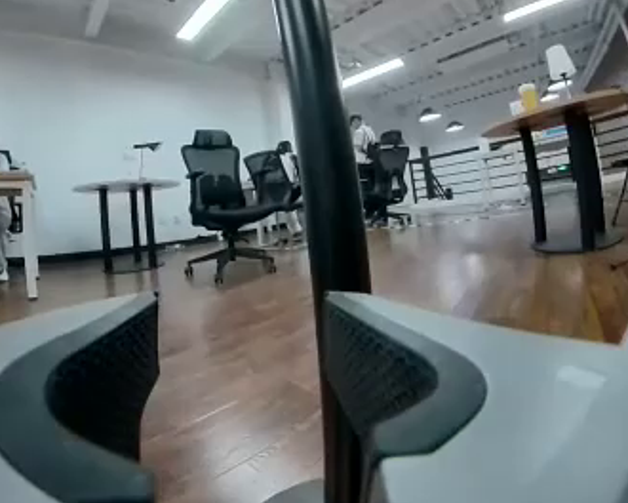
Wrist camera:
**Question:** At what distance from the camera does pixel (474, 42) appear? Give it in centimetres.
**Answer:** 434 centimetres

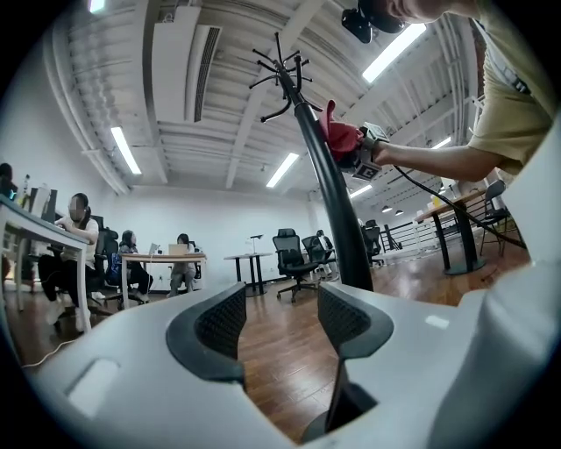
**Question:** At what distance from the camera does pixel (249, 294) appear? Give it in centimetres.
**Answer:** 225 centimetres

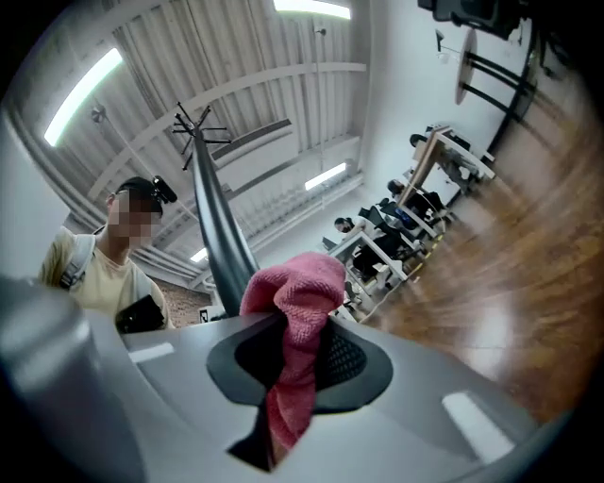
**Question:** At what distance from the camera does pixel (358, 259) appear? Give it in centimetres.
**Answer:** 178 centimetres

